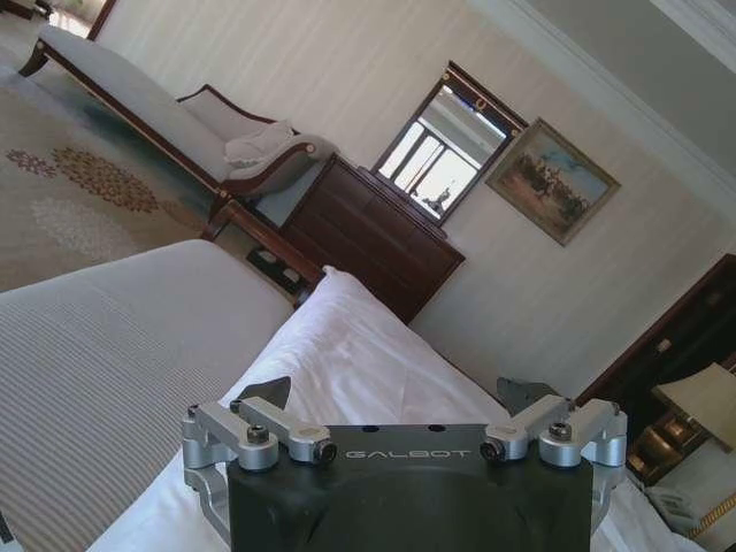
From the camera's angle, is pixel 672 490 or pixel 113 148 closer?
pixel 672 490

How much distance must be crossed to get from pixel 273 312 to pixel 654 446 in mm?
2213

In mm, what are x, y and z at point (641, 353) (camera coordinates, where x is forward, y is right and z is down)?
(3526, 2118, 560)

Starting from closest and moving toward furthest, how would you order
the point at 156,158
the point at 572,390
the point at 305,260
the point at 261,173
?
the point at 305,260 < the point at 261,173 < the point at 156,158 < the point at 572,390

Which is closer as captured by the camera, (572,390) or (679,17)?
(679,17)

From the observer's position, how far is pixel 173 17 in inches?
137.60

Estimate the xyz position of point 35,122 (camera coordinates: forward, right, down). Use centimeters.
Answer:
(254.3, -190.1, -90.5)

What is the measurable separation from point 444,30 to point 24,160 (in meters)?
2.797

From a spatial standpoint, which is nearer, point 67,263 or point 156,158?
point 67,263

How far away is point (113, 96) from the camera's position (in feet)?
9.585

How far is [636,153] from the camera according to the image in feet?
10.997

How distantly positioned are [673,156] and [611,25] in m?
1.186

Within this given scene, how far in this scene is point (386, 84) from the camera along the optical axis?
3.436 m

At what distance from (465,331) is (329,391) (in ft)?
9.531

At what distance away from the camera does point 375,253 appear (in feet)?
10.592

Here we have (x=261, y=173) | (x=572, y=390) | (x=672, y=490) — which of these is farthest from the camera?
(x=572, y=390)

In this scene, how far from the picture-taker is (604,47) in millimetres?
2967

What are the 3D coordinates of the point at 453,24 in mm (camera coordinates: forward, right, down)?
(3304, 609, -1891)

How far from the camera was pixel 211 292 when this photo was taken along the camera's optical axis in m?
1.354

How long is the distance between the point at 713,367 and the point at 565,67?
88.42 inches

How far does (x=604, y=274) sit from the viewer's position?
3.559m

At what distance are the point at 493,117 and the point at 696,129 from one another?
134.4 centimetres

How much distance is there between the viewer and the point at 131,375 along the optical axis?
88.5 cm
